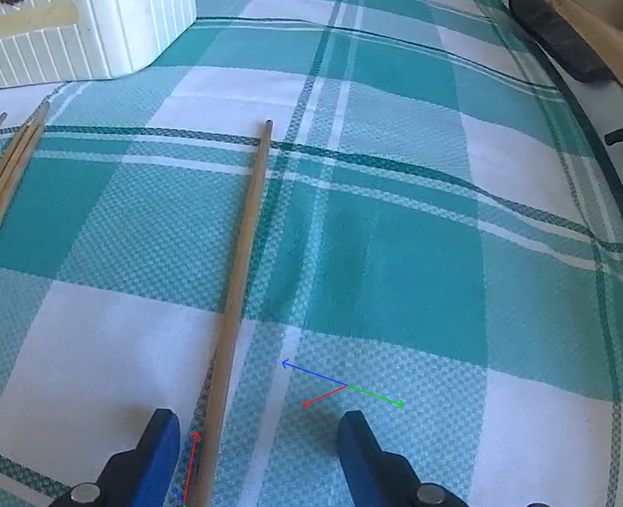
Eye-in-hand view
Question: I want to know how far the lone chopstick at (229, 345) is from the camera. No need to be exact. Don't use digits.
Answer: five inches

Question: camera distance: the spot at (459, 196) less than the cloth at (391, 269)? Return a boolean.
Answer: false

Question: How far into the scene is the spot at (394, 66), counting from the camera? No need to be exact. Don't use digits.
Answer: ten inches

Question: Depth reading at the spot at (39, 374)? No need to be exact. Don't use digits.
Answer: four inches

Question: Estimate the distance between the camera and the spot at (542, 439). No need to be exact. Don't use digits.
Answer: five inches

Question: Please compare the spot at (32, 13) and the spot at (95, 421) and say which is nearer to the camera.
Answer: the spot at (95, 421)

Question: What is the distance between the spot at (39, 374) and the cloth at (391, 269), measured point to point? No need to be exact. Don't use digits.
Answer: six inches

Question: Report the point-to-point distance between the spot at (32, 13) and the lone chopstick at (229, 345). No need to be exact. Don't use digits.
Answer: ten inches

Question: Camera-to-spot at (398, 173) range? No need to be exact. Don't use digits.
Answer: seven inches

